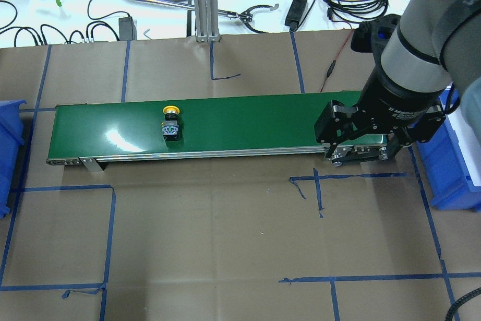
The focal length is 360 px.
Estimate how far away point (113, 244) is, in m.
0.83
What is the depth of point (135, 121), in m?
0.89
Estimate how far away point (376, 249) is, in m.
0.80
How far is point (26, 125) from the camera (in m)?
0.97
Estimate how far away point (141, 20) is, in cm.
123.0
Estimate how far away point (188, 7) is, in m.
1.21
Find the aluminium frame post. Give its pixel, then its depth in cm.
(206, 12), 97.8 cm
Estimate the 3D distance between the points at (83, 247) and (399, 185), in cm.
75.2
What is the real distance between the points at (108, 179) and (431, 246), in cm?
75.9
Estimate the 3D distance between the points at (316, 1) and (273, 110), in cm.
59.9
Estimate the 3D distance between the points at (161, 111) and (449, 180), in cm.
66.7
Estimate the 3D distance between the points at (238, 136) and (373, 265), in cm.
41.2
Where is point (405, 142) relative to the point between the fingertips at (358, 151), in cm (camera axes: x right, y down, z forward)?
4.5, -0.7, -4.7
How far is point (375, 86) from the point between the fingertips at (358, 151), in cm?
15.7
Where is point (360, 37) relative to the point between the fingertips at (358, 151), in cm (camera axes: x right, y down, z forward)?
-4.0, -12.8, -10.2
